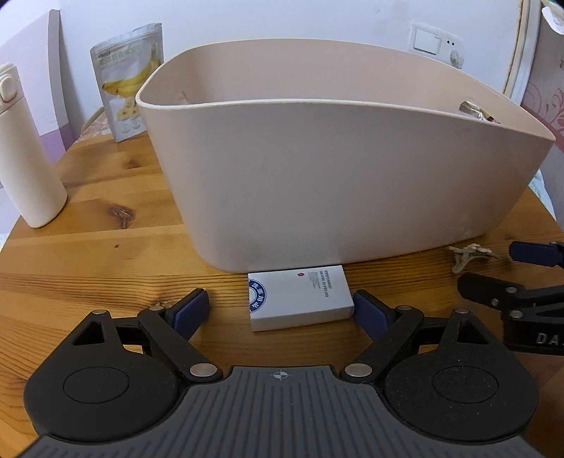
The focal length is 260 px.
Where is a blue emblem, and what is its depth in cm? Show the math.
Location: (257, 295)
Edges: (256, 280), (258, 309)
Apparent span = √((258 − 256)² + (309 − 280)²) = 29 px
Actual span ≈ 1.7 cm
Depth = focal length × actual span ÷ apparent span = 260 × 1.7 ÷ 29 = 15.2 cm
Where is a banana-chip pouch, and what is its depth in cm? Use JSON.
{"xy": [129, 81], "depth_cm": 26.4}
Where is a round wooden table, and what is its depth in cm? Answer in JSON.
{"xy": [106, 253], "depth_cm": 18.0}
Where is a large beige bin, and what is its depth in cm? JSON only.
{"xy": [335, 176], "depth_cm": 10.1}
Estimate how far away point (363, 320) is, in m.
0.126
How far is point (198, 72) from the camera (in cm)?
20.4
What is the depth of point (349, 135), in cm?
8.5
